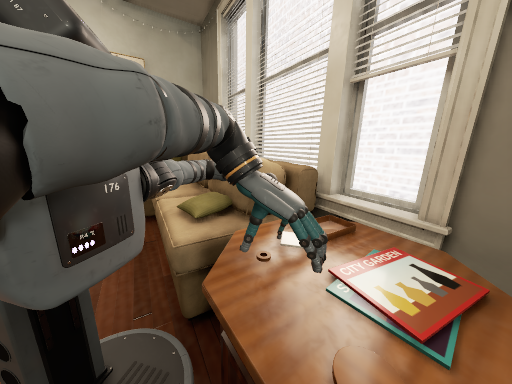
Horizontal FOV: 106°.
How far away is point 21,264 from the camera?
0.241m

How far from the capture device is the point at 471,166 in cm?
66.3

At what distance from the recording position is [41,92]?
0.063 meters

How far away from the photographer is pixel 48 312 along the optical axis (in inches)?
15.71

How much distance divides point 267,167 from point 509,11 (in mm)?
913

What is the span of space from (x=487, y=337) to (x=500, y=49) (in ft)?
2.658

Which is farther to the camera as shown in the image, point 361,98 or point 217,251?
point 361,98

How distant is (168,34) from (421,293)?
11.873 ft

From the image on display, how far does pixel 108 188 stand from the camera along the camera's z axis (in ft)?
1.073

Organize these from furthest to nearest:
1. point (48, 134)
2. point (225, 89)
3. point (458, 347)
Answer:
point (225, 89) → point (458, 347) → point (48, 134)

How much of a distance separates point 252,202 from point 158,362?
27.35 inches

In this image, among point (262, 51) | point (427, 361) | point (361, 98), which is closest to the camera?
point (427, 361)

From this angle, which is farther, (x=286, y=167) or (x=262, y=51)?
(x=262, y=51)

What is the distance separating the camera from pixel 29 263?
24.6 cm

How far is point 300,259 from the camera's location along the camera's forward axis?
0.573 m

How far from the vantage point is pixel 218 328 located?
918 mm

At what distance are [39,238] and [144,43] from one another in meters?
3.265

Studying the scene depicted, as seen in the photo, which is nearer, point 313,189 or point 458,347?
point 458,347

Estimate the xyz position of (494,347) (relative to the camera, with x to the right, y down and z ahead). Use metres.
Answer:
(0.411, 0.268, 0.330)

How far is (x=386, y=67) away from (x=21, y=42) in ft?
3.844

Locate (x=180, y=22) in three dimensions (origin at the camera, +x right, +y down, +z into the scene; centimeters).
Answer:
(-105.5, -236.9, 268.0)

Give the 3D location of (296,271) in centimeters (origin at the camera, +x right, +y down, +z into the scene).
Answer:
(10.9, 21.5, 51.7)

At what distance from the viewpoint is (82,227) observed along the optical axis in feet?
0.961
